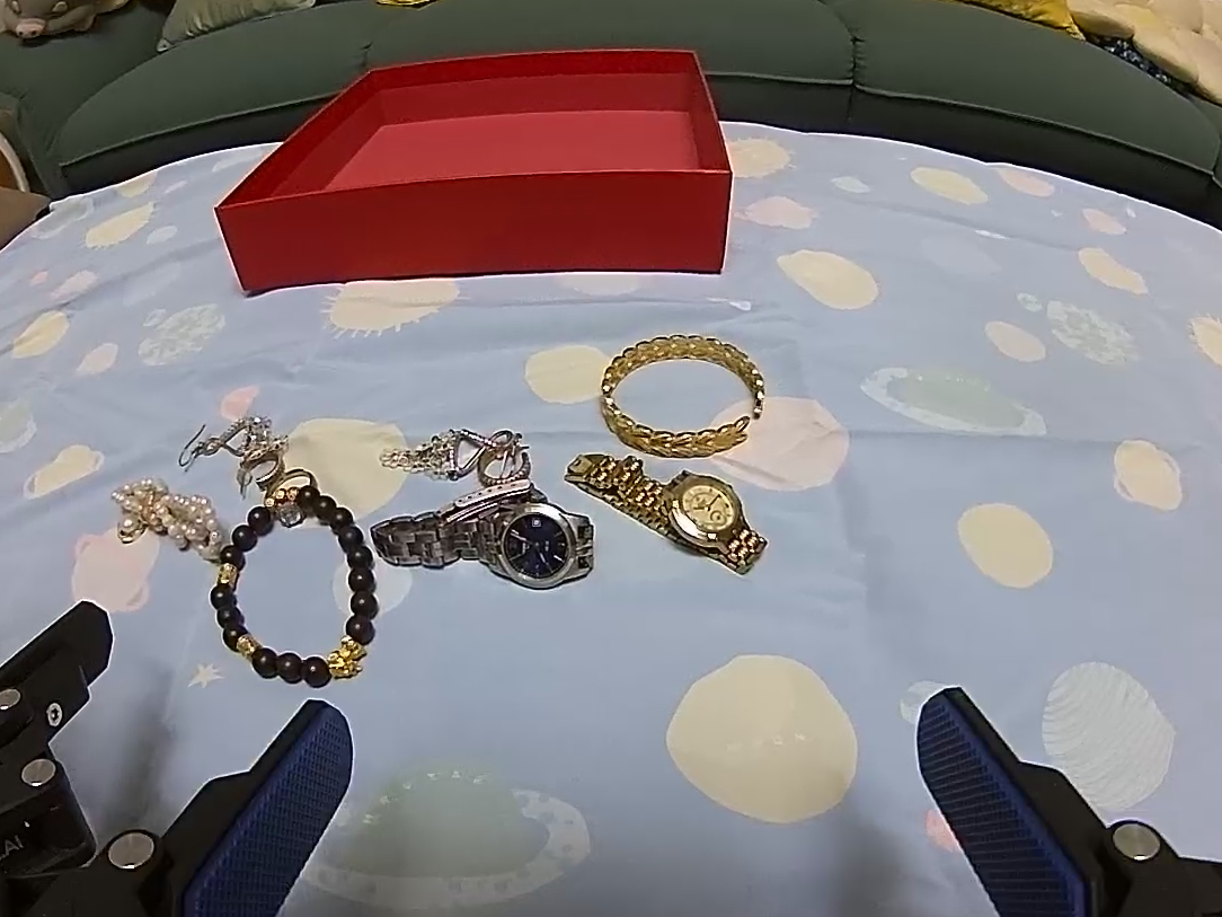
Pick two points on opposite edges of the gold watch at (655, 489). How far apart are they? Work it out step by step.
Physical size ~ 6.5 cm
Opposite edges: (585, 454), (765, 544)
Size in pixels = sqrt((765 - 585)**2 + (544 - 454)**2) = 201 px
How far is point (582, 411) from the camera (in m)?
0.240
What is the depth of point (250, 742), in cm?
15.9
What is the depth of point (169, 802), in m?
0.144
